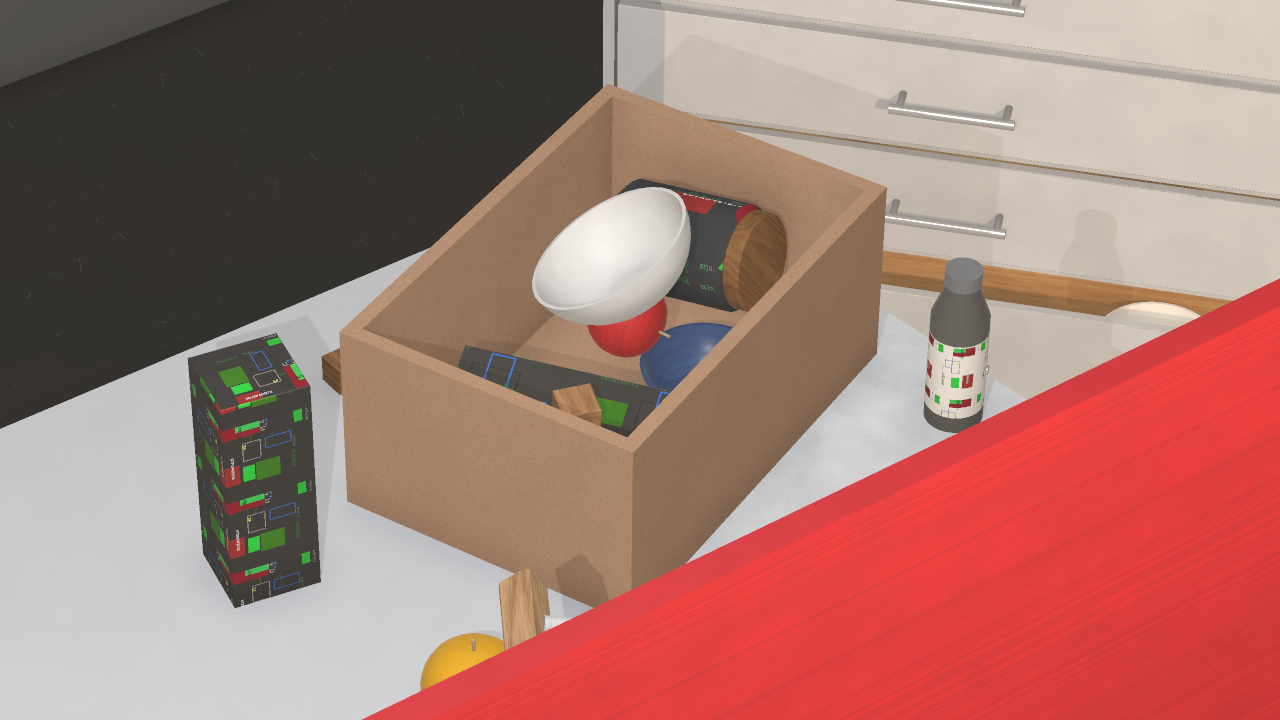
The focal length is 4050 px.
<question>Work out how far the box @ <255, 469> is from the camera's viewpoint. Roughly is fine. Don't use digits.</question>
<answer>ten feet</answer>
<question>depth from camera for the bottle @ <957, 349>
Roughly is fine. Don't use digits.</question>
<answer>ten feet</answer>
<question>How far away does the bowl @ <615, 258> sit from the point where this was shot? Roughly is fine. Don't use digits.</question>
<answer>eleven feet</answer>
